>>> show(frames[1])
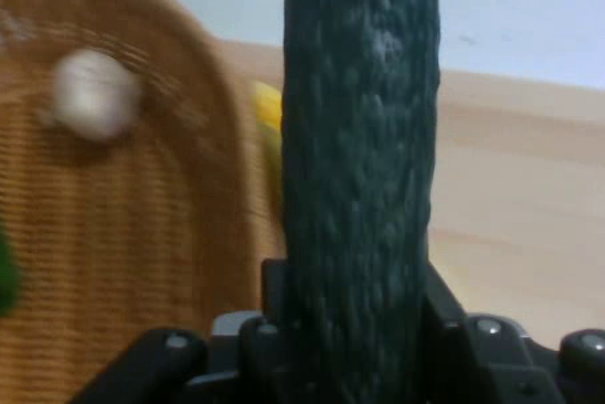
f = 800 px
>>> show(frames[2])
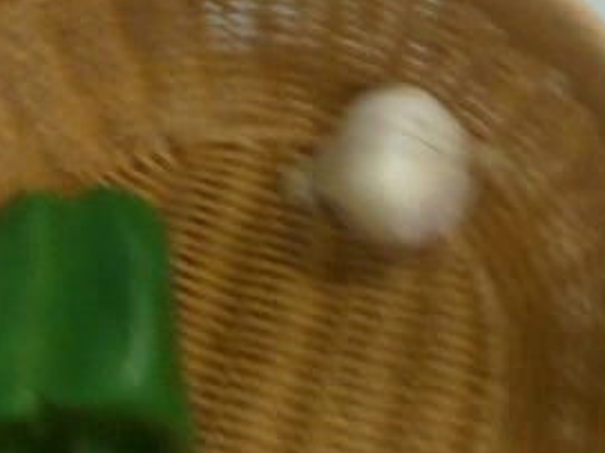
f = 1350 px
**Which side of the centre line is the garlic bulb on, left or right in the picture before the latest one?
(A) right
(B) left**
B

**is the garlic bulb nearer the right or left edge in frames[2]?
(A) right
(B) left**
A

